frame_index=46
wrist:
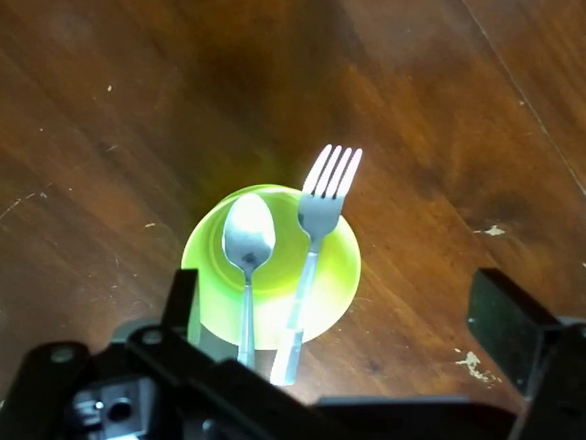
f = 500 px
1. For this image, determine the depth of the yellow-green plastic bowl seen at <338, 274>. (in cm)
34.8 cm
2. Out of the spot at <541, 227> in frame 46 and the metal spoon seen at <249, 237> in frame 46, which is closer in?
the metal spoon seen at <249, 237> in frame 46
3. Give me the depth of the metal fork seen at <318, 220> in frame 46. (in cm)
31.8 cm
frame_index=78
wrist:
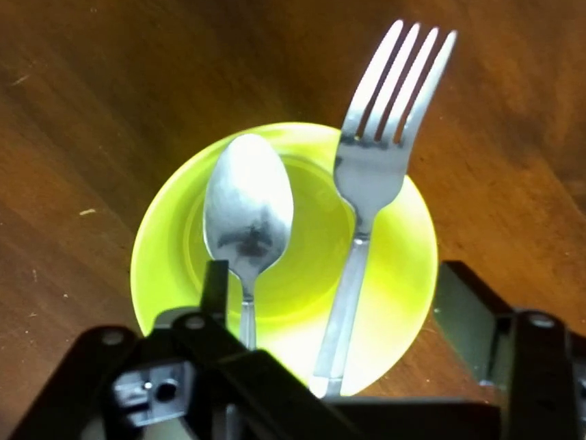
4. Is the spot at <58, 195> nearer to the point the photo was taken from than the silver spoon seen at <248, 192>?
no
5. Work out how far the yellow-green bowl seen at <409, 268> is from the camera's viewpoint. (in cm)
20.5 cm
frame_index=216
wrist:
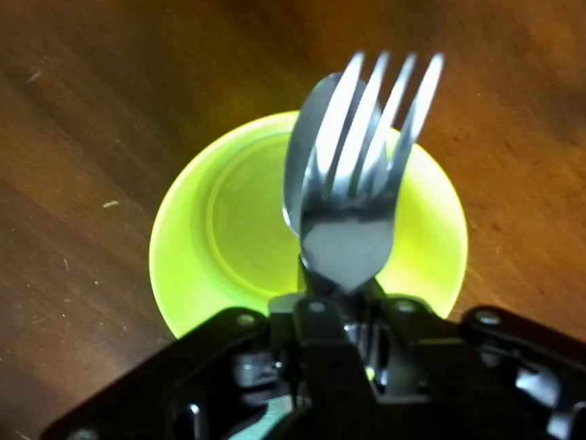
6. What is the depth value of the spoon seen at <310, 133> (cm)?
16.2 cm
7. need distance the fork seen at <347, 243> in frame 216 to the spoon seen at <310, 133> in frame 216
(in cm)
3.7 cm
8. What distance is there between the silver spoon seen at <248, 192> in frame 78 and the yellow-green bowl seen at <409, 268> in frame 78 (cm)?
7.3 cm
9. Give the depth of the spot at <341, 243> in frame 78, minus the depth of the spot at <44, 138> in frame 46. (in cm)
-7.8 cm
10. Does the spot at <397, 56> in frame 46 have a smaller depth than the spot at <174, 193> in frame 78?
no
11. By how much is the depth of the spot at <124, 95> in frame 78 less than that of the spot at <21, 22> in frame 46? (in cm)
8.6 cm
